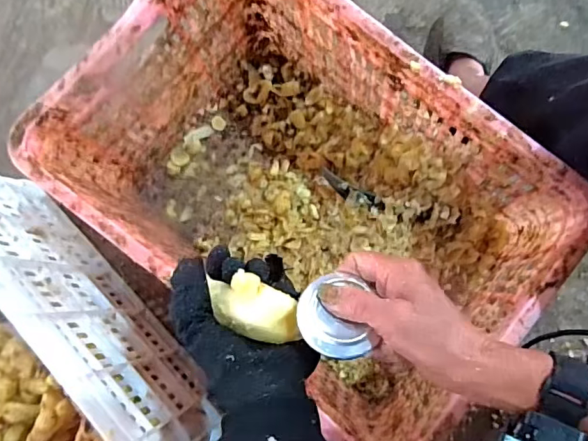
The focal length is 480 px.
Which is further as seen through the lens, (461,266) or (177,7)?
(461,266)

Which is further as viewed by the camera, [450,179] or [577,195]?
[450,179]

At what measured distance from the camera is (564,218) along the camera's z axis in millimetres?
485

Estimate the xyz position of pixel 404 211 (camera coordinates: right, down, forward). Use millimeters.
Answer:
(147, -11, 610)

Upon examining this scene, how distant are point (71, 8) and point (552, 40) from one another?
0.794m

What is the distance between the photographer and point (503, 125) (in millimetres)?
456

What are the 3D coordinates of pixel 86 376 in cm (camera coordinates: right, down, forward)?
(-20.2, 15.6, 49.1)

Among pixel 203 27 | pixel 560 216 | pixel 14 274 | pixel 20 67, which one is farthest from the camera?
pixel 20 67

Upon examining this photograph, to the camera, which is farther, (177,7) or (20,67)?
(20,67)

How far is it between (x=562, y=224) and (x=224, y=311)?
14.54 inches

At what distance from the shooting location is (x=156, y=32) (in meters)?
0.563

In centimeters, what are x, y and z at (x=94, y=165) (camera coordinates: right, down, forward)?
(-25.0, -6.9, 64.2)

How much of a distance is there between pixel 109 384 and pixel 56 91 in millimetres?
312

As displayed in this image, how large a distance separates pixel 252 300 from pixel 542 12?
2.338 ft

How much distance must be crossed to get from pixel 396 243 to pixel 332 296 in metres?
0.309

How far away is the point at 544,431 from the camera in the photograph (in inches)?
10.03

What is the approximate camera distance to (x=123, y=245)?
0.487 meters

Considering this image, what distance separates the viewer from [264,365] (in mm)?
333

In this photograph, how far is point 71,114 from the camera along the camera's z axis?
0.550 meters

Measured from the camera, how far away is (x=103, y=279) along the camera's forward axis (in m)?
0.741

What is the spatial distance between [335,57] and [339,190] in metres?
0.175

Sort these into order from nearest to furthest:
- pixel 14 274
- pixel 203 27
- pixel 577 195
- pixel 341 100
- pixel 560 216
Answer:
pixel 577 195 < pixel 560 216 < pixel 14 274 < pixel 203 27 < pixel 341 100

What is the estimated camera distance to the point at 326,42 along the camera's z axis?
0.591 m
